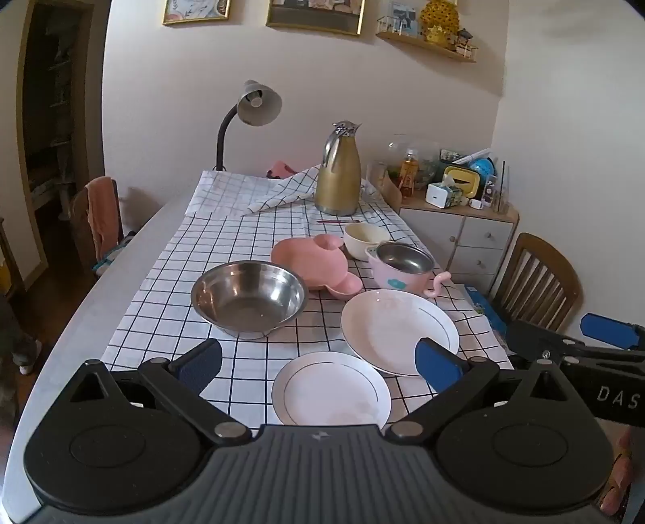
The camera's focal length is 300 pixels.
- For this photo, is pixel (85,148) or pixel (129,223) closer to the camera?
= pixel (129,223)
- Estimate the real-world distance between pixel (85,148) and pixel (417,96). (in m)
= 2.658
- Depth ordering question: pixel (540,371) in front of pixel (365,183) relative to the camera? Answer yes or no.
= Yes.
